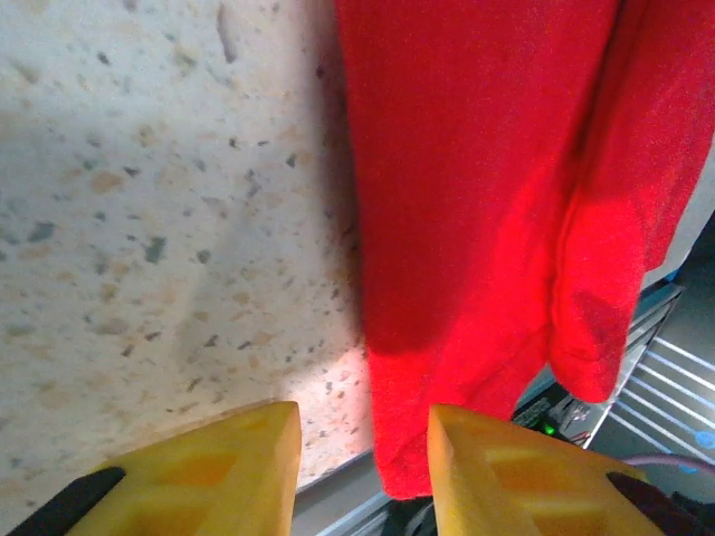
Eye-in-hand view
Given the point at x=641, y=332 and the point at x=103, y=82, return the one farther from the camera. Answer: The point at x=641, y=332
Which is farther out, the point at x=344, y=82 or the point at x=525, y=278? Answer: The point at x=525, y=278
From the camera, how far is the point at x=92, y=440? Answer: 66mm
